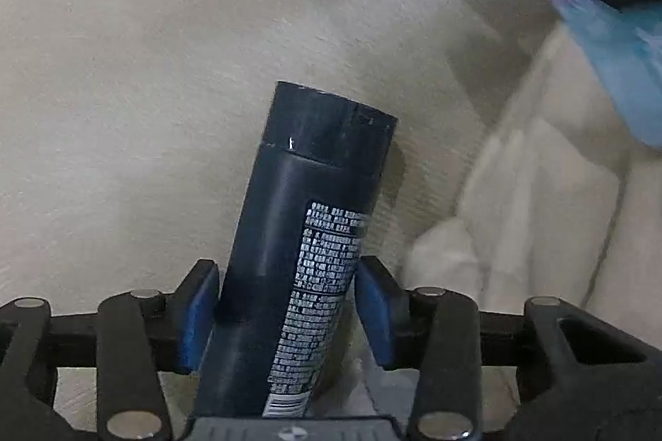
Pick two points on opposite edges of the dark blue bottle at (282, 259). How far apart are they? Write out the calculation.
Real size ≈ 3.2 cm
Endpoints: (232, 246), (350, 278)
Size in pixels = √((350 - 232)² + (278 - 246)²) = 122 px
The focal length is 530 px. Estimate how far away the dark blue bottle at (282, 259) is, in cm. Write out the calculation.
Depth = focal length × real size / size in pixels = 530 × 3.2 / 122 = 13.9 cm
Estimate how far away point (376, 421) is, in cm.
6.3
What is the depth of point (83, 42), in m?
0.179
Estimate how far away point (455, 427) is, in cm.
6.0
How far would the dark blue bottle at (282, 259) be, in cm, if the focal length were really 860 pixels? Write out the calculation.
Depth = focal length × real size / size in pixels = 860 × 3.2 / 122 = 22.6 cm
